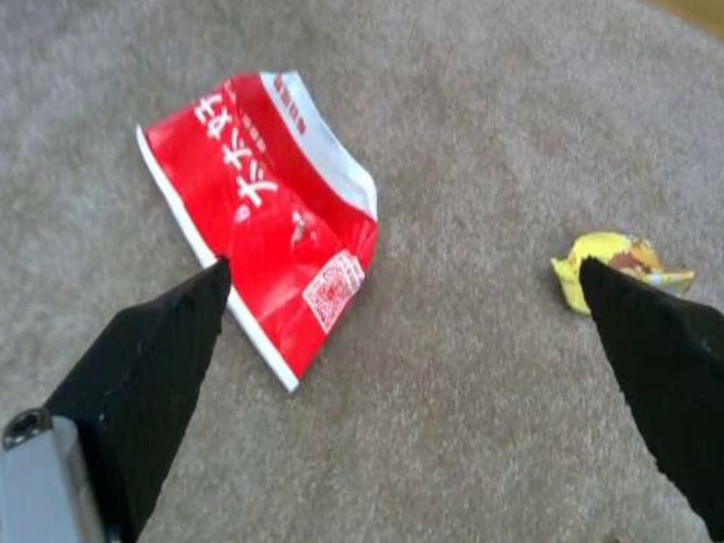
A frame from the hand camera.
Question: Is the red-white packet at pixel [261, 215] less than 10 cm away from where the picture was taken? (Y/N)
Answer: N

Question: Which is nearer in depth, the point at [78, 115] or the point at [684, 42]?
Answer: Looking at the point at [78, 115] and the point at [684, 42], the camera sits closer to the point at [78, 115].

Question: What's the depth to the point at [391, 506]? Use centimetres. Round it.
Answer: The image puts the point at [391, 506] at a depth of 25 cm.

